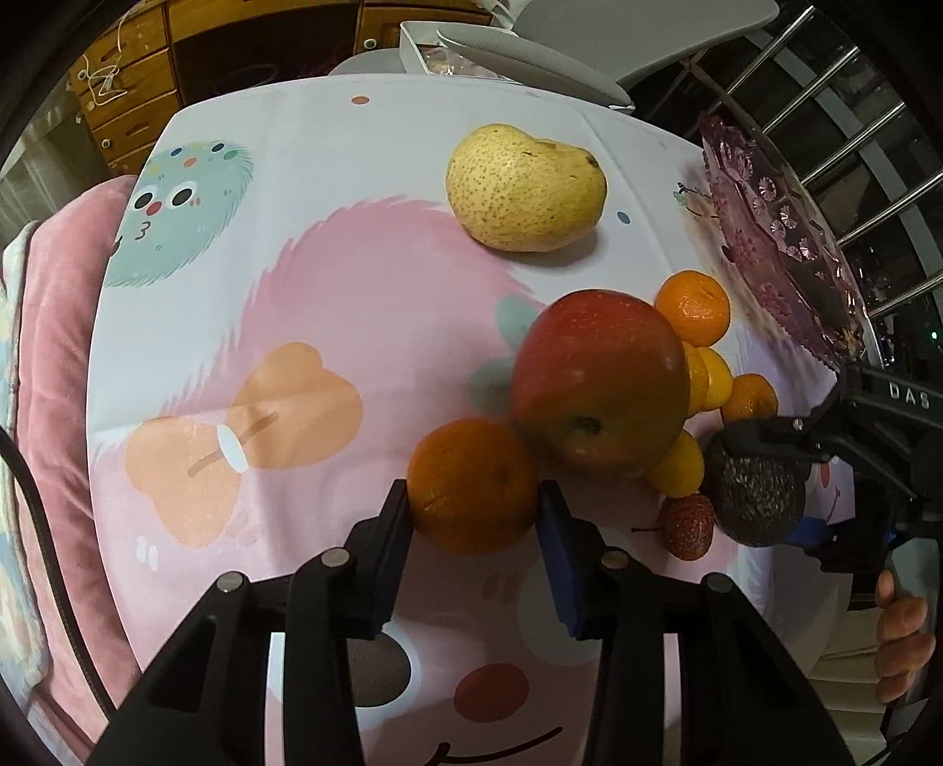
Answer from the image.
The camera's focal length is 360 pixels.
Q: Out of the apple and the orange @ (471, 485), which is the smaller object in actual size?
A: The orange
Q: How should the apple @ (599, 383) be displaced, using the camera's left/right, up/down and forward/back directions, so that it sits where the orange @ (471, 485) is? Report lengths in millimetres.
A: Left by 39 millimetres, down by 30 millimetres, forward by 0 millimetres
